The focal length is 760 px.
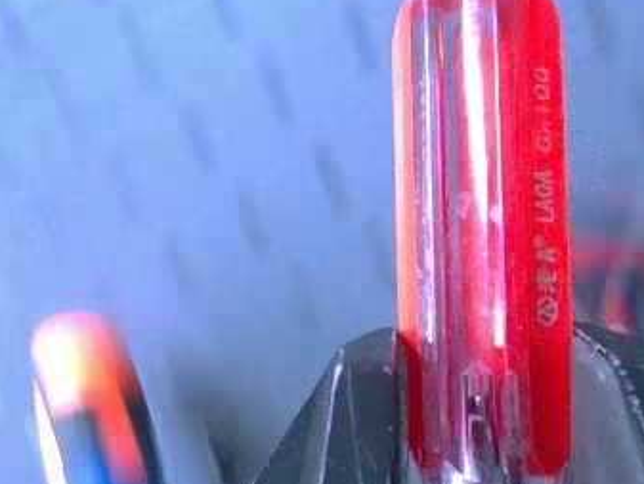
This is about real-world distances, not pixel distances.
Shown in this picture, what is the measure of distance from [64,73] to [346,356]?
137mm

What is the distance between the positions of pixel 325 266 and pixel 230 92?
0.160 ft

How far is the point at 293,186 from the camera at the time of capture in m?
0.19

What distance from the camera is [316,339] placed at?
203mm

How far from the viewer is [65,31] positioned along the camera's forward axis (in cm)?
19.6

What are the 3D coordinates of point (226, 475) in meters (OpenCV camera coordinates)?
(-0.028, 0.069, 0.222)

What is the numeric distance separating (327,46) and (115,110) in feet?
0.18

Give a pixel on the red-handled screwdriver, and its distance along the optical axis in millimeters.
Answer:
(480, 284), 92 millimeters

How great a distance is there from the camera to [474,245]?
9.3 cm

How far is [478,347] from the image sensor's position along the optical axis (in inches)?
3.58

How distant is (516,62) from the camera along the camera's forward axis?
94 mm

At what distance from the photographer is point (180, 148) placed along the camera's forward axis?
0.646 feet

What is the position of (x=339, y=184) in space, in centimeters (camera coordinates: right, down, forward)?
(0.5, -1.4, 19.0)

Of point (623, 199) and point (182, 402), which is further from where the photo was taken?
point (182, 402)

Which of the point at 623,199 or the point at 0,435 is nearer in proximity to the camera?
the point at 623,199

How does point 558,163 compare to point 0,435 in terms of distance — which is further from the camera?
point 0,435

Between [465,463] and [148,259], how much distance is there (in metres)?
0.14

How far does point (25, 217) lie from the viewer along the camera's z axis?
8.38 inches
